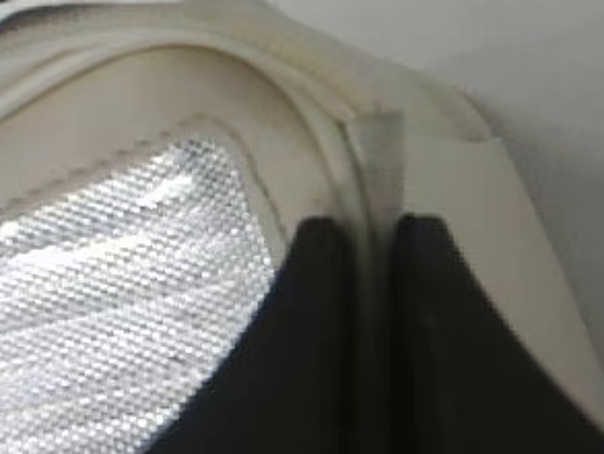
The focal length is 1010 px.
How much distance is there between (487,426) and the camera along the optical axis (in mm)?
79

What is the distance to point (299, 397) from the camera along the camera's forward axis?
0.277 feet

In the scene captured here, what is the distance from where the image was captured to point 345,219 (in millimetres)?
115

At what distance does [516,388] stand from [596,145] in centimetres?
13.5

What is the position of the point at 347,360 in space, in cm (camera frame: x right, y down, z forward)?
(0.4, 1.2, 9.7)

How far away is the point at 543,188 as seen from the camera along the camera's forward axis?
0.212m

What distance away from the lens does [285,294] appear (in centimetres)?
10.1

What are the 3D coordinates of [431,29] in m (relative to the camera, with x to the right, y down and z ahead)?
(0.029, -0.044, 0.221)

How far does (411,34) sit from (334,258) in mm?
127

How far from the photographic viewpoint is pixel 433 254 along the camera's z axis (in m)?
0.107

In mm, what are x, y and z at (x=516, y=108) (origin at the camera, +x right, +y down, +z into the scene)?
(46, -25, 214)

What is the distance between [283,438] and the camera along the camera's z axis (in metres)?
0.079

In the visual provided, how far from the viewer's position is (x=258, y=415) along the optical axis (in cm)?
8.2

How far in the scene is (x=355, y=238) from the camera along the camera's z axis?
112mm
